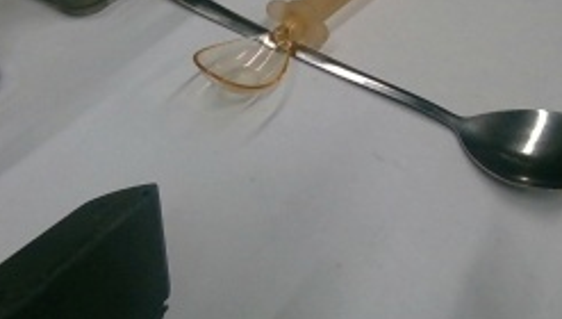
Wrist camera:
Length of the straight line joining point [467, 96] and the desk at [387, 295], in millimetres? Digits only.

89

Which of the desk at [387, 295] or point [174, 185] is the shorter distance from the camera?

desk at [387, 295]

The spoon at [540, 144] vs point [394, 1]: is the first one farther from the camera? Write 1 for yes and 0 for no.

0

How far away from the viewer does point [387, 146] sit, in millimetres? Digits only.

168

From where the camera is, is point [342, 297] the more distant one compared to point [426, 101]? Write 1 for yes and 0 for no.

0

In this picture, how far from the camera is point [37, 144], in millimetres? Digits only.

170

